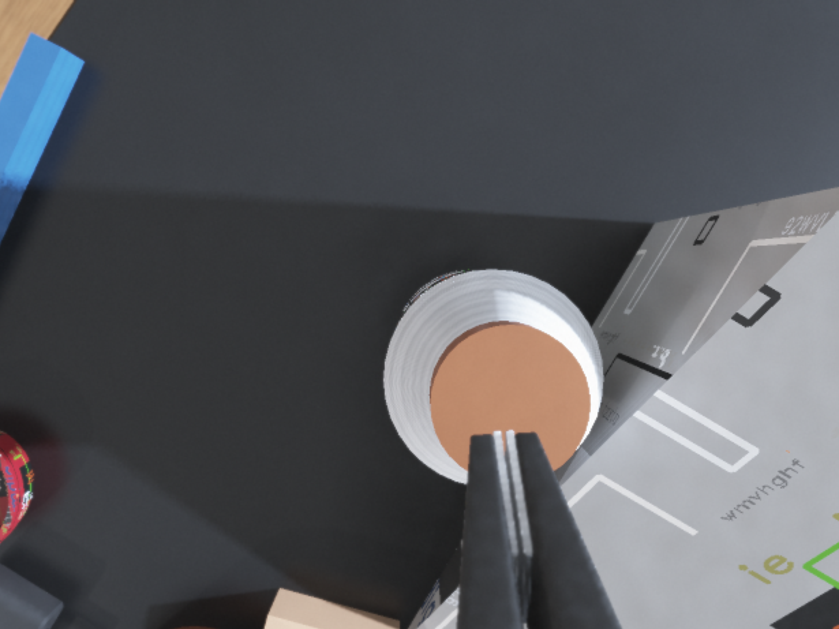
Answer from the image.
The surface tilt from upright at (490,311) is 27 degrees.
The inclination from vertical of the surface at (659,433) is 52 degrees.
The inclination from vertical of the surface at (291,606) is 0 degrees.
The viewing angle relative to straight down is 3 degrees.
